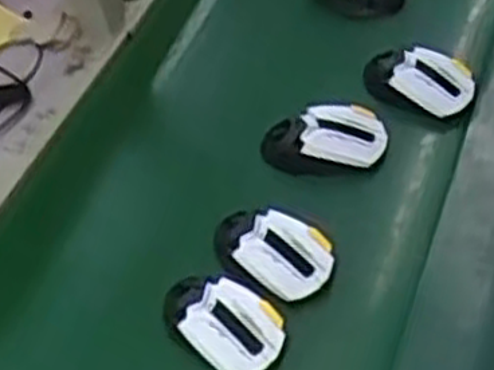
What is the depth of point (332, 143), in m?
0.914
